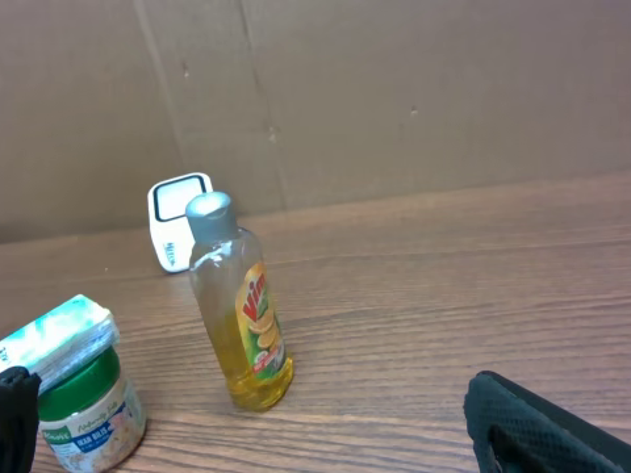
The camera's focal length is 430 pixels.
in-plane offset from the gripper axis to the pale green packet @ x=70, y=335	12.4 cm left, 10.0 cm down.
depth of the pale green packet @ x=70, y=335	27.1 cm.
